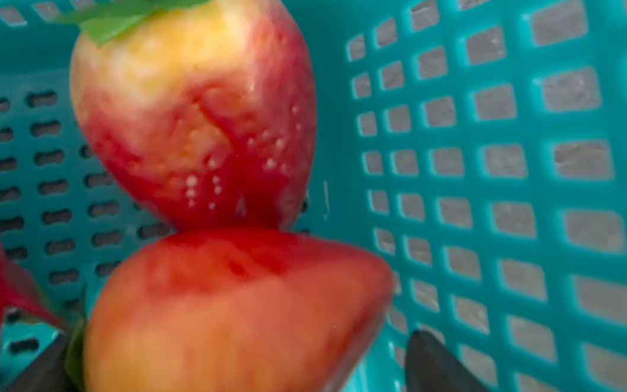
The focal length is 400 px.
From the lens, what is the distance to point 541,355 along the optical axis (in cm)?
9.1

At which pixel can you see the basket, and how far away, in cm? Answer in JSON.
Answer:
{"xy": [583, 89], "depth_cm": 7.0}

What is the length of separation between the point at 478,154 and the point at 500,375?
44mm

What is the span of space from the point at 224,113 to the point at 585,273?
0.223 ft

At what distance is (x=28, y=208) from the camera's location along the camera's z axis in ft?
0.38

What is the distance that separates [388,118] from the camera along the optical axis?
0.11 meters

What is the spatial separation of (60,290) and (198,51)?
93 millimetres

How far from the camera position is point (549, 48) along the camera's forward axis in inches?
2.78

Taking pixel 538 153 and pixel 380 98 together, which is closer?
pixel 538 153

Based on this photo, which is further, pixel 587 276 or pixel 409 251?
pixel 409 251

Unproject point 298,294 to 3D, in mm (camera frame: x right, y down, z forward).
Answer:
(-4, 18, 85)

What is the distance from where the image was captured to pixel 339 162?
0.13 metres

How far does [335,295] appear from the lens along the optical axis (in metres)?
0.09

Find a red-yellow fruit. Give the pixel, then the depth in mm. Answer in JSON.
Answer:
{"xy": [213, 391], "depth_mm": 74}

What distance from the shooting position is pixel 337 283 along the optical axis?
0.09 m

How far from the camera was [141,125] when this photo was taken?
3.10 inches

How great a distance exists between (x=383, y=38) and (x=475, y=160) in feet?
0.12

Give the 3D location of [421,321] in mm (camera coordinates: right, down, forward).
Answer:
(26, 29, 118)

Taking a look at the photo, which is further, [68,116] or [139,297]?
[68,116]
